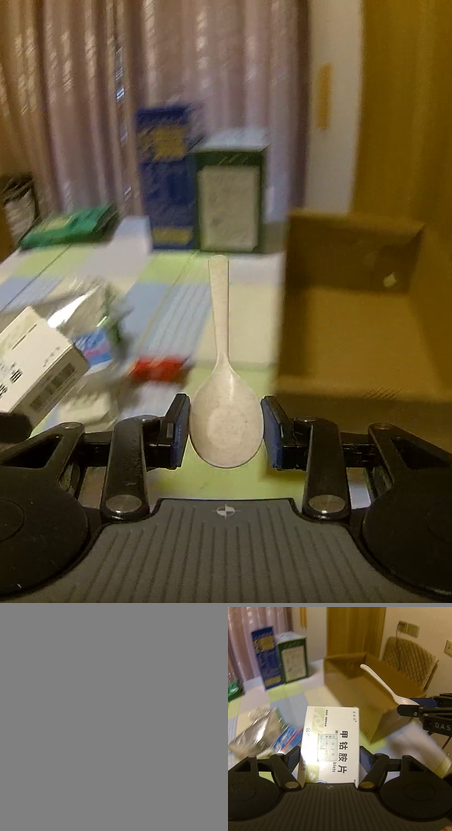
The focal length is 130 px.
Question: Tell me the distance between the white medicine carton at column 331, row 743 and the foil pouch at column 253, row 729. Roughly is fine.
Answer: 27 centimetres

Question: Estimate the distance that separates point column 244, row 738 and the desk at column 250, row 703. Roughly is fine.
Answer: 25 centimetres

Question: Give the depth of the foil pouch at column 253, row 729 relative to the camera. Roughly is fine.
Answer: 28 centimetres

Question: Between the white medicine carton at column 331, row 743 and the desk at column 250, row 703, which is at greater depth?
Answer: The desk

